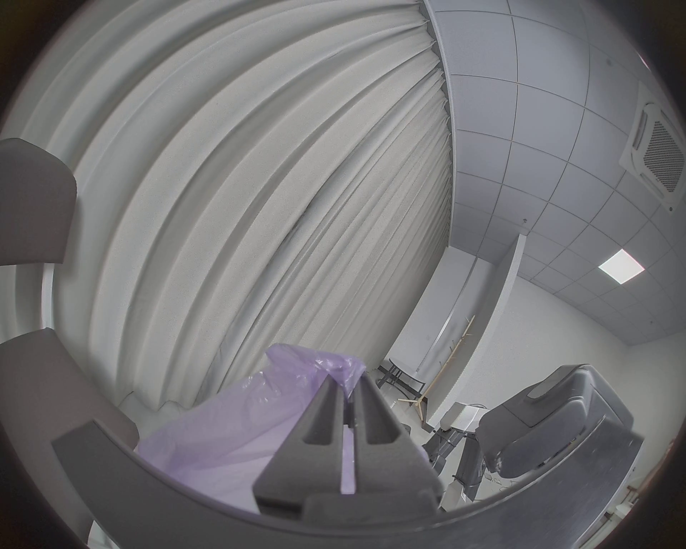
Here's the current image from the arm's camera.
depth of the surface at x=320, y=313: 1130 mm
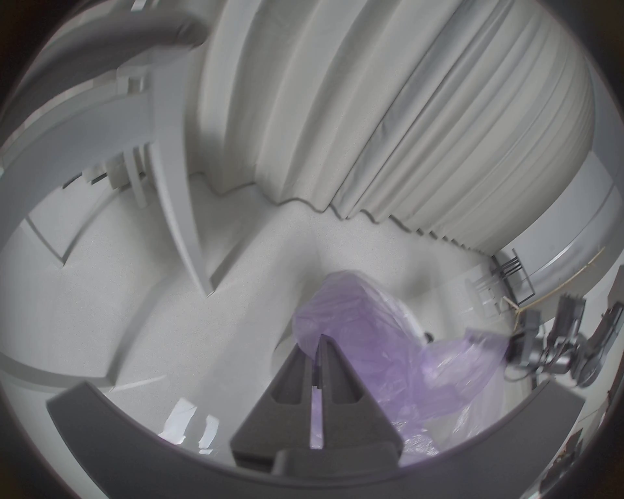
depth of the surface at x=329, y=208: 728 mm
